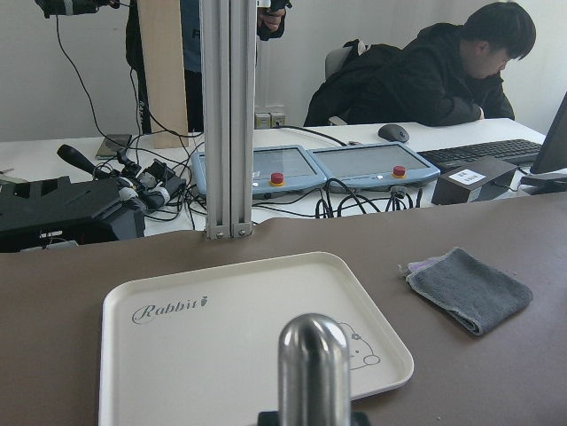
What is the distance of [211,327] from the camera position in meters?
0.465

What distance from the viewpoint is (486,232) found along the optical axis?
2.205 feet

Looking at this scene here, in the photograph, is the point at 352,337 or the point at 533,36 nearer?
the point at 352,337

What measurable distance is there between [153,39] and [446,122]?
99.4 cm

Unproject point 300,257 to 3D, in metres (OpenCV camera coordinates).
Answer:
(0.023, 0.058, 0.569)

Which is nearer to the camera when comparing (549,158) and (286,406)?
(286,406)

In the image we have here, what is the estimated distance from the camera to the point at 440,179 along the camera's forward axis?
93.4cm

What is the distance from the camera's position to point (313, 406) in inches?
4.58

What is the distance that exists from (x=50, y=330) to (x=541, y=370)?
20.98 inches

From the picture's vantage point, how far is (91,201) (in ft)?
2.094

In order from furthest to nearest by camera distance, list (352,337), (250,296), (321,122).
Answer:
(321,122) > (250,296) > (352,337)

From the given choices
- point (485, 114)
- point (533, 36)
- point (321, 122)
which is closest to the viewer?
point (533, 36)

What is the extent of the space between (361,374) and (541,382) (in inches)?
7.56

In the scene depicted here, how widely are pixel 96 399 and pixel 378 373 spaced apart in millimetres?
275

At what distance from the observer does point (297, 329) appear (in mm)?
125

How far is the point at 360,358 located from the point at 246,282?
17.2 cm

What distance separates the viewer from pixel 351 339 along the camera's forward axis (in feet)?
1.512

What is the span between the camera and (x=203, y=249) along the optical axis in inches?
22.95

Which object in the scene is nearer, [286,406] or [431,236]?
[286,406]

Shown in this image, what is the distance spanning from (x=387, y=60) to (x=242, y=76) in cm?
153.1

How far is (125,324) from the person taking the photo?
459 millimetres

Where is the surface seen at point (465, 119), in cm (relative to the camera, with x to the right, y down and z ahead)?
(64.7, -34.2, 146.8)

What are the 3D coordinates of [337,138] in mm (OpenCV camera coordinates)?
(167, -236, 1274)
